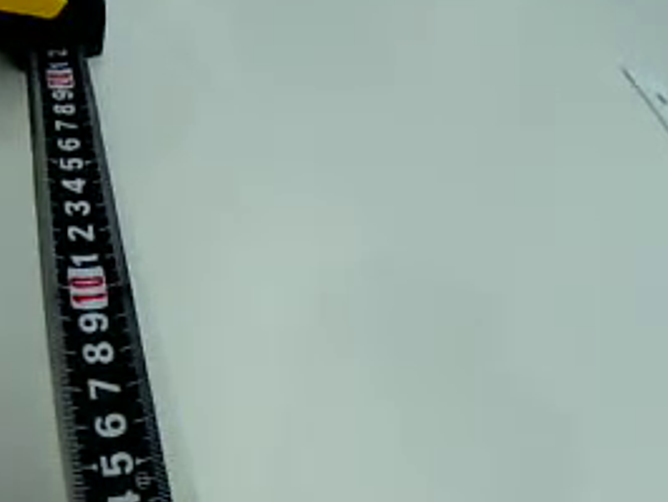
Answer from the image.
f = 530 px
i need the depth for the dark numbered metal blade seen at column 89, row 317
4.9 inches
Who is nearer to the camera, pixel column 470, row 79 or pixel column 136, row 124?
pixel column 136, row 124
Camera distance of pixel column 74, row 86?
6.9 inches
